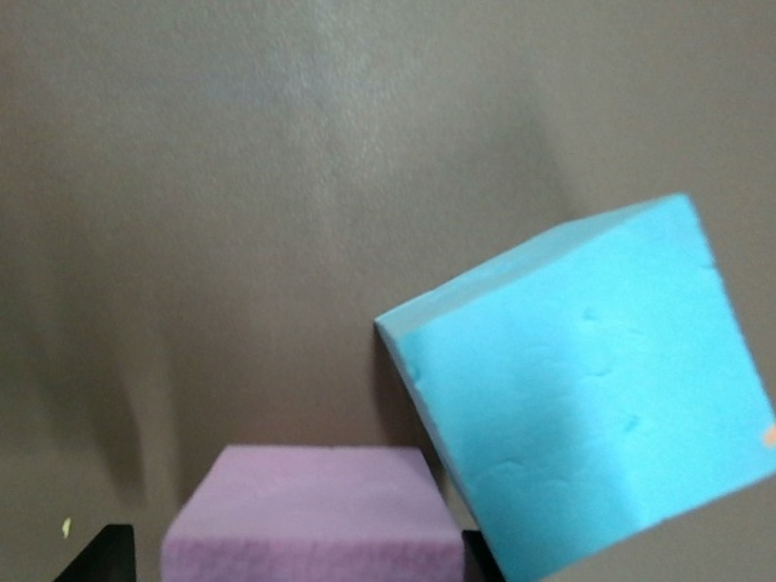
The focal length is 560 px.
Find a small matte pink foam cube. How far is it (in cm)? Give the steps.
Location: (315, 558)
Edges: (163, 566), (462, 566)
Apparent span = 462 - 163 = 299 px
Actual span ≈ 5.8 cm
Distance = focal length * actual span / apparent span = 560 * 5.8 / 299 = 10.9 cm
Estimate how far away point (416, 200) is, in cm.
15.9
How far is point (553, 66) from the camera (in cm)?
15.4
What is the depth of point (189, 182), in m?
0.16
